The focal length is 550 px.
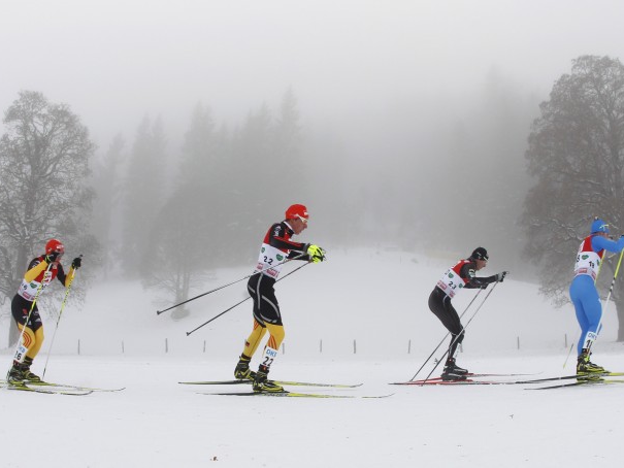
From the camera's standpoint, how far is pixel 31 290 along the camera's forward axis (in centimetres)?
952

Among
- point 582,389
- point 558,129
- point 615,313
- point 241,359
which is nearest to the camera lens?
point 582,389

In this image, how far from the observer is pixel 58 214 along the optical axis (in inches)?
1061

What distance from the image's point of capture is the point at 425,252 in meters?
65.1

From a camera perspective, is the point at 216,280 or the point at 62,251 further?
the point at 216,280

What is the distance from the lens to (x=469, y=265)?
371 inches

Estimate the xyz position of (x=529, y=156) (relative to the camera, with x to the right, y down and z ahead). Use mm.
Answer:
(9770, -3492, 24356)

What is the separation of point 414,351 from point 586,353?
19.2 m

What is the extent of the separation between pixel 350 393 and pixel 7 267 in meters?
22.9

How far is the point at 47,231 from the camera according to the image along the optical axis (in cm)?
2680

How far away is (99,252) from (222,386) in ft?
67.2

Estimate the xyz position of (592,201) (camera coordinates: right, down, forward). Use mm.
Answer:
(11782, -1361, 22659)

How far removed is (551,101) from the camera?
24354 mm

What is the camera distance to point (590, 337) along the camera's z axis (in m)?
8.01

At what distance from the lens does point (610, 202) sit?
21953 mm

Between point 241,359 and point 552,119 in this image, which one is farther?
point 552,119

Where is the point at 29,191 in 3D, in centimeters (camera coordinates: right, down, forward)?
(-1331, -202, 2679)

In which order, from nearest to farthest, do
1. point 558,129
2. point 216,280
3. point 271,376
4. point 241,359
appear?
point 241,359 → point 271,376 → point 558,129 → point 216,280

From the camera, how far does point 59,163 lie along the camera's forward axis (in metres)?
27.7

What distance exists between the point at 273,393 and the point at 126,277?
50.4 m

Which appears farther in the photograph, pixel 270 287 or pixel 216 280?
pixel 216 280

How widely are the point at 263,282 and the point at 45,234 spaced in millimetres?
21837

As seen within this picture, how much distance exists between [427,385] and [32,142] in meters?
25.3
